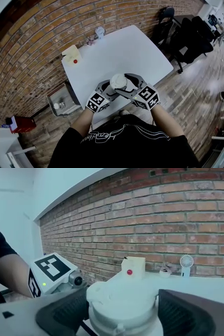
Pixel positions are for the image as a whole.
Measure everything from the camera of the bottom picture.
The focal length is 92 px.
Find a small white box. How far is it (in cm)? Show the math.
Position in the image: (133, 265)
Endpoints: (121, 267), (144, 268)
Apparent size = √((144 − 121)² + (268 − 267)²) = 23 px
Physical size ≈ 12.6 cm
Depth = focal length × physical size ÷ apparent size = 92 × 12.6 ÷ 23 = 50.4 cm
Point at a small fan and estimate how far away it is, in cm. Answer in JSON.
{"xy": [186, 262], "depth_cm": 42.4}
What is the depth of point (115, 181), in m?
0.608
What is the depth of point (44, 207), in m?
1.037
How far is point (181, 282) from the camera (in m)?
0.407
